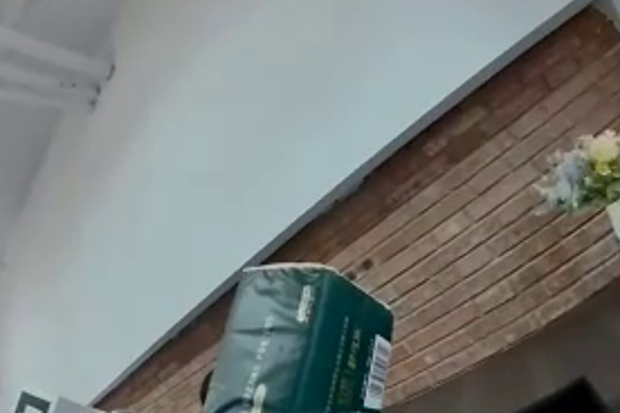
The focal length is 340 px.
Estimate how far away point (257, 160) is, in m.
1.086
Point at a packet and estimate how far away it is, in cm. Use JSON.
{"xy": [313, 337], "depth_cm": 15.8}
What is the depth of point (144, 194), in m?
1.332
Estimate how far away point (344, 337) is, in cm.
16.9
